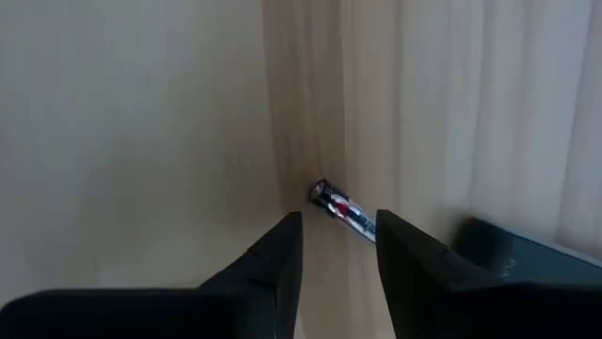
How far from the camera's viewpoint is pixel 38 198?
95 millimetres

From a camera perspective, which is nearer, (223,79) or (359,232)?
(223,79)

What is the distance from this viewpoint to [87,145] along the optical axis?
9.6 centimetres

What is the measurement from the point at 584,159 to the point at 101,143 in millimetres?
214

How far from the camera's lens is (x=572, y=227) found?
0.525ft

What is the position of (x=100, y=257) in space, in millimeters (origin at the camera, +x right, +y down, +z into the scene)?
(-69, 29, 103)

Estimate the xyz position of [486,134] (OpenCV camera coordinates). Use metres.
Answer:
(0.081, -0.016, 0.134)

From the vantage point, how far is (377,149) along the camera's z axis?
0.401ft

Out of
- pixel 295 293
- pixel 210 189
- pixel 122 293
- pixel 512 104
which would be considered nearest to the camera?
pixel 122 293

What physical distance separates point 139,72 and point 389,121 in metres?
0.09

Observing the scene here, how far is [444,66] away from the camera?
12.3 centimetres

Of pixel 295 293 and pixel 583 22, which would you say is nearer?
pixel 295 293

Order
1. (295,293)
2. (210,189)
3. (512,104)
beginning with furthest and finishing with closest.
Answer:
(512,104), (210,189), (295,293)

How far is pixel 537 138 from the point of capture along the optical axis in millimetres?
143

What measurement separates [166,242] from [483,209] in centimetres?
13.7

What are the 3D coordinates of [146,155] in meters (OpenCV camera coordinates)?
(-0.052, -0.005, 0.101)

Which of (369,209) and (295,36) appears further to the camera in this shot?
(369,209)

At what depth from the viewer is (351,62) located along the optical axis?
113mm

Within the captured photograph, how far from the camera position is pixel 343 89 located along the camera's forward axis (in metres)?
0.11

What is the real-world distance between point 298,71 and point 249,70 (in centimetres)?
1.7

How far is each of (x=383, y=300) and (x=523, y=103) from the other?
0.11 m

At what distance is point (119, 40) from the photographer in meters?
0.09
